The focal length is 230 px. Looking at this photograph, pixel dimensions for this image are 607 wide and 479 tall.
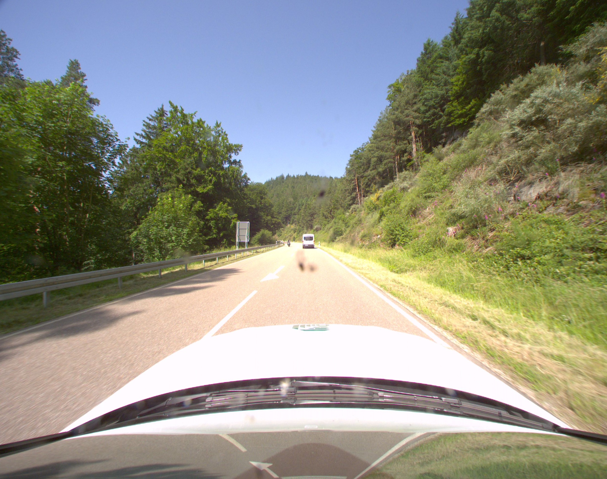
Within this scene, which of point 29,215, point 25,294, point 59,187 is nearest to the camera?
point 25,294

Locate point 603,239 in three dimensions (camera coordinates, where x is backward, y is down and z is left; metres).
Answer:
(-6.04, 0.03, -7.86)

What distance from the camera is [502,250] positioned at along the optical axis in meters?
7.92

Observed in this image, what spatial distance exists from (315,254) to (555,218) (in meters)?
17.6

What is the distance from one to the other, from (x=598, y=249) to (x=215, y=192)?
40.8 metres

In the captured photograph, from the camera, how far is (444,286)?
7084 millimetres

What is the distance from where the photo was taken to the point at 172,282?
871 centimetres

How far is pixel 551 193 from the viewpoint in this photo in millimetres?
8958

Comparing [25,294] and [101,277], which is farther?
[101,277]

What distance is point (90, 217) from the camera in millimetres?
14412

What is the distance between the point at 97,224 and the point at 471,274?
19822 millimetres

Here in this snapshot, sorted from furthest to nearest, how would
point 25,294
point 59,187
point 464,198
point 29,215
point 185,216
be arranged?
point 185,216 > point 59,187 > point 464,198 > point 29,215 > point 25,294

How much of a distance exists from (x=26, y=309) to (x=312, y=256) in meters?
16.4

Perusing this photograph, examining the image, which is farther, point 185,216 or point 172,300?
point 185,216

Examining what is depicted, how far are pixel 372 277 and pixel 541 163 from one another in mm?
8947

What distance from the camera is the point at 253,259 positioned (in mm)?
18043

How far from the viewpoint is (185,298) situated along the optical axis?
6.23 metres

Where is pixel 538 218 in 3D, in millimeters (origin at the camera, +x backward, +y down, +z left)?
(-8358, -725, -8488)

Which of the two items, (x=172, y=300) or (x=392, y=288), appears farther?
(x=392, y=288)

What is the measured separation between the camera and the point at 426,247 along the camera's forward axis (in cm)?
1254

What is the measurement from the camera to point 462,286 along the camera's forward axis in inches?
268

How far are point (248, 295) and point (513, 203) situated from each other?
37.3 feet

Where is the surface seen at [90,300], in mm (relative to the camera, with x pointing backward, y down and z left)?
(-6002, 1629, 5753)
